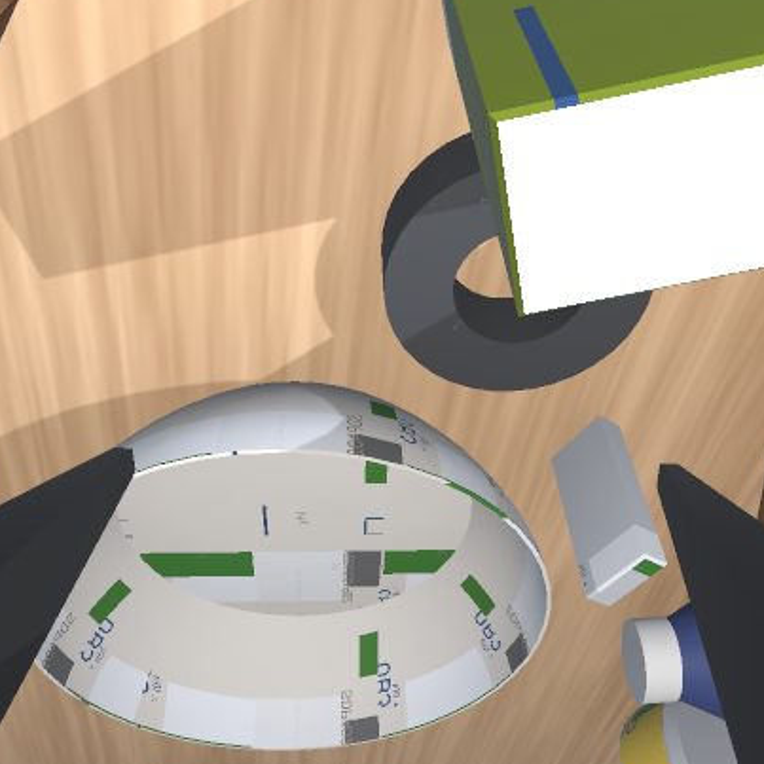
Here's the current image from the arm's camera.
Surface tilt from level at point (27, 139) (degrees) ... 0 deg
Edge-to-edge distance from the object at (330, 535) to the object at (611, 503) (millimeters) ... 9 mm
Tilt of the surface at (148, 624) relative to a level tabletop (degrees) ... 62 deg
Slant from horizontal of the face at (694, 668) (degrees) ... 52 deg
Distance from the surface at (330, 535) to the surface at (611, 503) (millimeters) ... 91 mm
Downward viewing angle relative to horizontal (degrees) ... 49 deg
